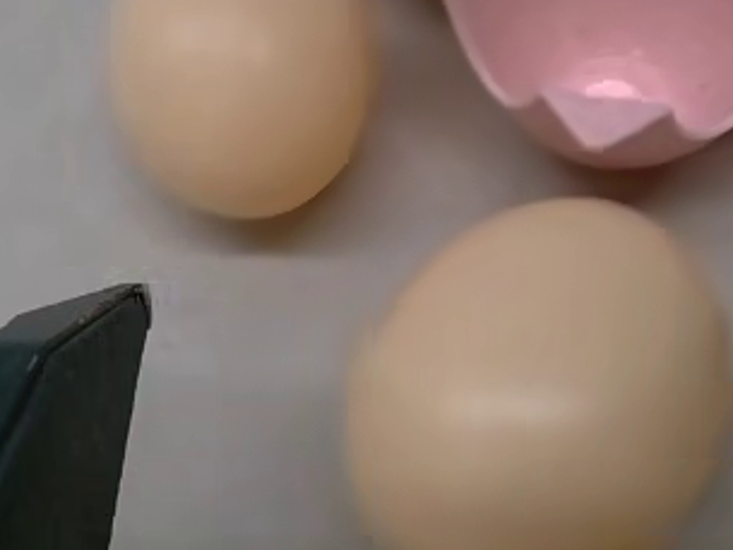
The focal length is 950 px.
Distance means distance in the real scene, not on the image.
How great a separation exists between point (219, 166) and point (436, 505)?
5.9cm

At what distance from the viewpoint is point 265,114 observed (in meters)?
0.128

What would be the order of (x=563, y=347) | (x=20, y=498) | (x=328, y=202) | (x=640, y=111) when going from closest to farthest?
(x=20, y=498)
(x=563, y=347)
(x=640, y=111)
(x=328, y=202)

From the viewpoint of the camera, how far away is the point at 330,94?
13.1cm

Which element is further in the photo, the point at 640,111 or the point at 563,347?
the point at 640,111

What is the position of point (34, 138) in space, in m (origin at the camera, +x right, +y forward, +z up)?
(-0.056, 0.159, 0.023)

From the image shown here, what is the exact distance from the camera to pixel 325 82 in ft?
0.429

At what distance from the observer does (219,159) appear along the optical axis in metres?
0.131

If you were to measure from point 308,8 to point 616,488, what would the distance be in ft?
0.252

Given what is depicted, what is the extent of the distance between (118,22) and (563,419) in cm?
8.8

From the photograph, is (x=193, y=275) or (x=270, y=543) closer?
(x=270, y=543)

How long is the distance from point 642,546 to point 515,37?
0.259ft

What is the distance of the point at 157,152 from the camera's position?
0.134 m

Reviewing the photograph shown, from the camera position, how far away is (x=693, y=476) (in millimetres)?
96

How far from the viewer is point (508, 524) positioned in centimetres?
9.4

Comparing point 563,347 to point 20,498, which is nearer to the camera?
point 20,498

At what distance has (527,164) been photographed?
149mm

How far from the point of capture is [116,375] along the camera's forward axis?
3.60 inches

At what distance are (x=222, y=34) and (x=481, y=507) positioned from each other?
0.071 metres

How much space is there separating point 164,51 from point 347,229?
0.037 meters

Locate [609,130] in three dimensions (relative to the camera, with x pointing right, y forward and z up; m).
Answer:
(0.032, 0.123, 0.019)

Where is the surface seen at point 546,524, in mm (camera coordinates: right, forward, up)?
(18, 94, -25)

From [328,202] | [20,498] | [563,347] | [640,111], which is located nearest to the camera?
[20,498]
